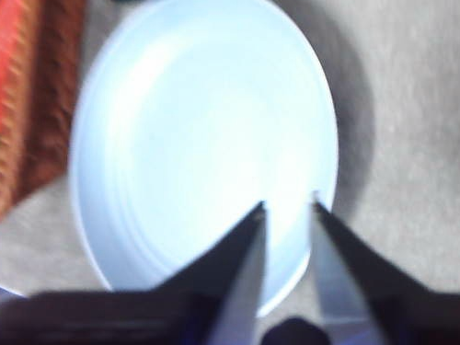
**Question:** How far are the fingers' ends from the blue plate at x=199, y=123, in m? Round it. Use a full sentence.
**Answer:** From the end effector fingertips to the blue plate at x=199, y=123 it is 0.16 m.

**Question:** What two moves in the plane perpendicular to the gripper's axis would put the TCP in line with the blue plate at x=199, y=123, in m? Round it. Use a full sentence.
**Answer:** The sideways and vertical offset from the gripper's axis to the blue plate at x=199, y=123 is 0.06 m to the left and 0.02 m down.

